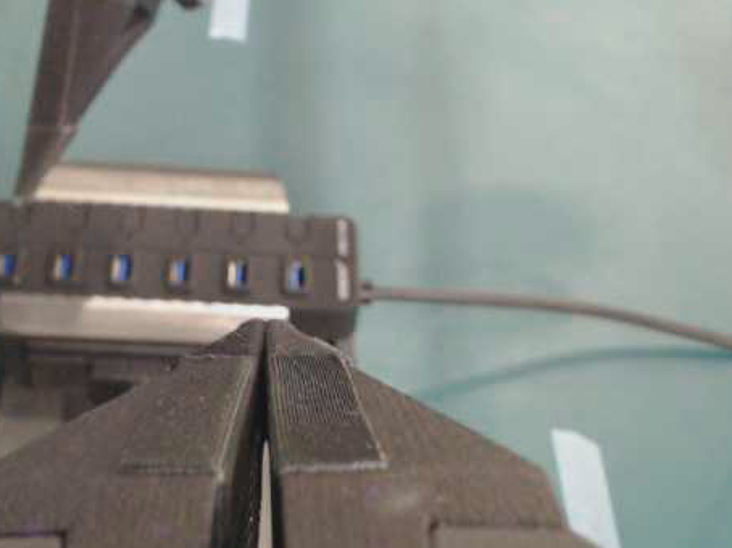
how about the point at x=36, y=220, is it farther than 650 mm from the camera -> no
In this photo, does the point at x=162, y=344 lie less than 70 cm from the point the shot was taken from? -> yes
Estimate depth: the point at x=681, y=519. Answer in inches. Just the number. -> 15.3
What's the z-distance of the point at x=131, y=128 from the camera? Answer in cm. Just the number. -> 47.9
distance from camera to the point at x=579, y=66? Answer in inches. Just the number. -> 21.7
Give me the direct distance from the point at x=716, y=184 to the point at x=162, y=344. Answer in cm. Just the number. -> 29.5
